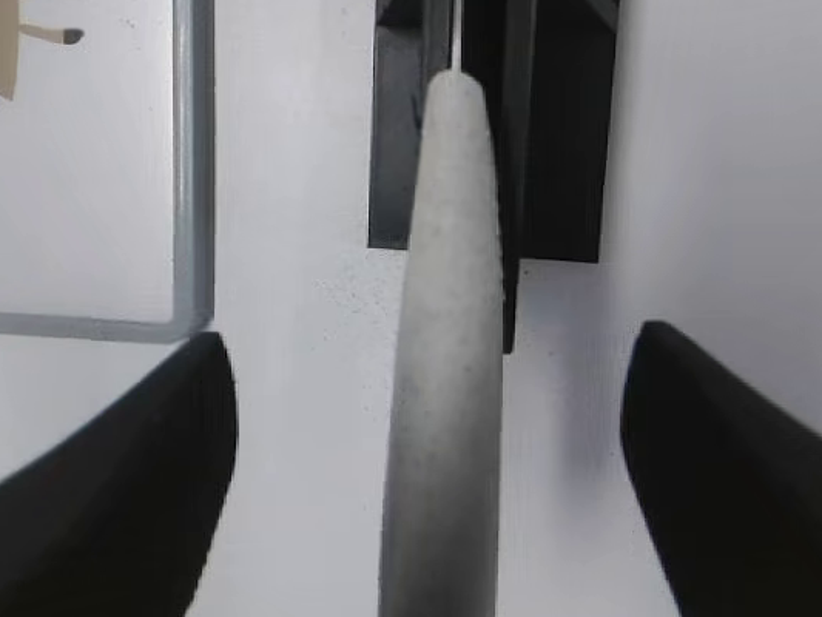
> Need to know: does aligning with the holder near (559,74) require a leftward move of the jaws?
no
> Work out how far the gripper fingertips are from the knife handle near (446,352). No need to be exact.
0.01 m
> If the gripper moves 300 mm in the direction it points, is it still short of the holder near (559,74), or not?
no
